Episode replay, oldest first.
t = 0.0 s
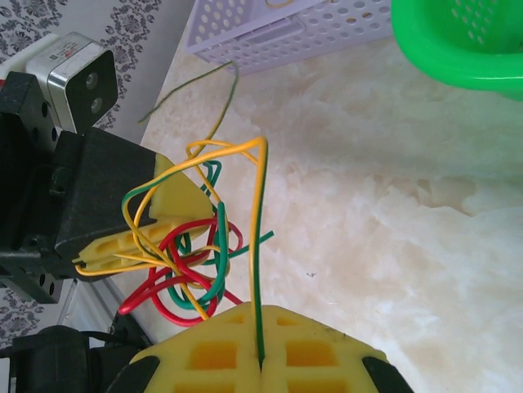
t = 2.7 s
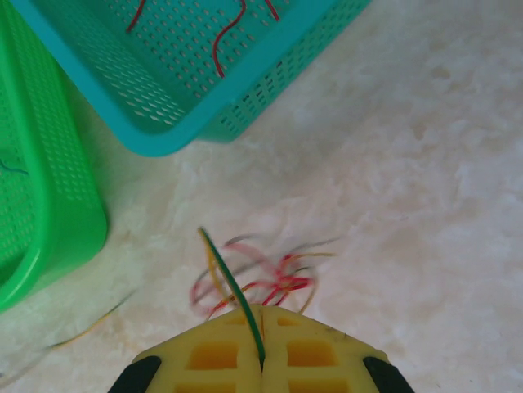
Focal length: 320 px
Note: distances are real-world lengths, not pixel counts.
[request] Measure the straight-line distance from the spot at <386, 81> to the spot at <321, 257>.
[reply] approximately 149 millimetres
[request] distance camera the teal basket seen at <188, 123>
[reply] approximately 177 millimetres
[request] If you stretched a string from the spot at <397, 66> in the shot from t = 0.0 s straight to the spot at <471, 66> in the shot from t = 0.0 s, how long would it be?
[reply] approximately 145 millimetres
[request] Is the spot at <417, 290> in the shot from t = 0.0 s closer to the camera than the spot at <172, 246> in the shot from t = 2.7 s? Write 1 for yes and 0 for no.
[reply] 1
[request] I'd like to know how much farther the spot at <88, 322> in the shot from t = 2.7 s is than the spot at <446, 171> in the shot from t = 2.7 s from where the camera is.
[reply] approximately 66 millimetres
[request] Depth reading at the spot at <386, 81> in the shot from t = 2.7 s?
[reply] approximately 256 millimetres
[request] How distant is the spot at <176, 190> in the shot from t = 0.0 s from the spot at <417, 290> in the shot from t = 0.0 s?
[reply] approximately 184 millimetres
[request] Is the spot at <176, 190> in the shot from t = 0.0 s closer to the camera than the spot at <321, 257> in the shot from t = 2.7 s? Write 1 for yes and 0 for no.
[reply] 1
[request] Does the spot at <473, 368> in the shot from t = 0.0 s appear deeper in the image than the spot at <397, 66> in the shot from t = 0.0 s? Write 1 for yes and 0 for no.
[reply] 0
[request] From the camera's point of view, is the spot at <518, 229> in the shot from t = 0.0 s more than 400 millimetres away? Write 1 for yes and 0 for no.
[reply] 0
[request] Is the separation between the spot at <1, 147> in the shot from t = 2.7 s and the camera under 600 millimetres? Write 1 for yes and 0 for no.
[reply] 1
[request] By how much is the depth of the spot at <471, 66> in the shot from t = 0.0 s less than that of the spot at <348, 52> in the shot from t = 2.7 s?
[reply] 121 millimetres
